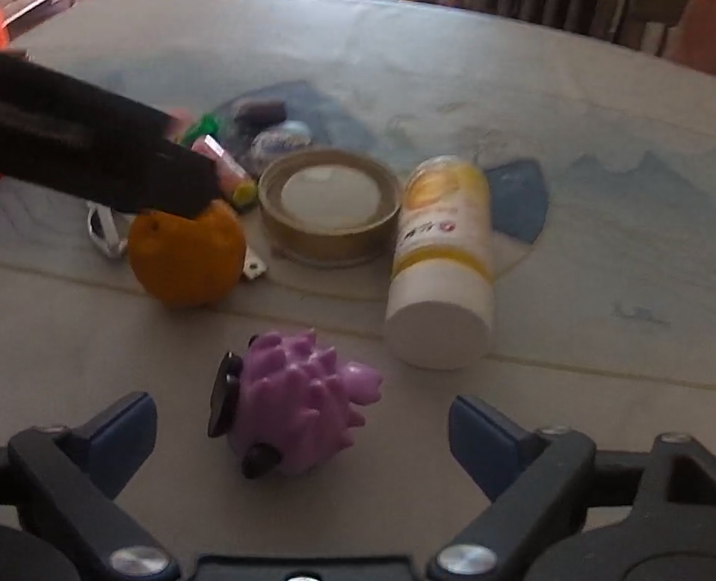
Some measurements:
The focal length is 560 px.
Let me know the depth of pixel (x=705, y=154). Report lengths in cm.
The depth is 41.9 centimetres.
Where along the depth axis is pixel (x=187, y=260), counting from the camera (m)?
Maybe 0.238 metres.
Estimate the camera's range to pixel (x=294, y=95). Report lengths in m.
Maybe 0.417 metres.
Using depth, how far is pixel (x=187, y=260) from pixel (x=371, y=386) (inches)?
They're about 4.0 inches apart.
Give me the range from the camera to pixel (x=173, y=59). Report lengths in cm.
I'd estimate 45.8 centimetres.
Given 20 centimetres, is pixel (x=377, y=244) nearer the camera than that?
No.
